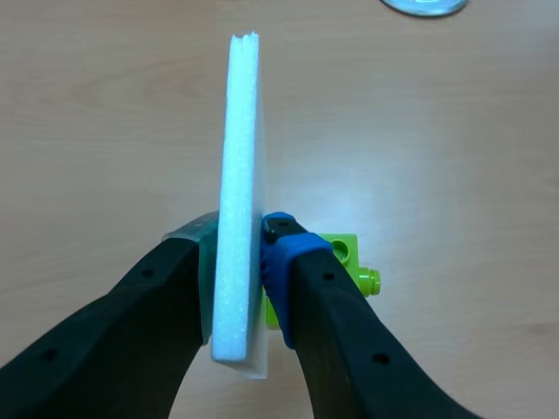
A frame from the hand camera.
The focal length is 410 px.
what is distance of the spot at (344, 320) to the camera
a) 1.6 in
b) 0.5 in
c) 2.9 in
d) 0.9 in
c) 2.9 in
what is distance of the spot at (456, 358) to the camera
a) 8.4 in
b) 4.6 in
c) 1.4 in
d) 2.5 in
a) 8.4 in
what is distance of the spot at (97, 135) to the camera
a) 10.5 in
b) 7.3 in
a) 10.5 in
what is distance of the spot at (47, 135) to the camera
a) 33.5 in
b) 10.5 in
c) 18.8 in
b) 10.5 in
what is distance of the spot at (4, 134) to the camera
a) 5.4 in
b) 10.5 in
b) 10.5 in
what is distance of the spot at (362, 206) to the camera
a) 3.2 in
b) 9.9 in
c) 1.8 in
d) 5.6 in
b) 9.9 in
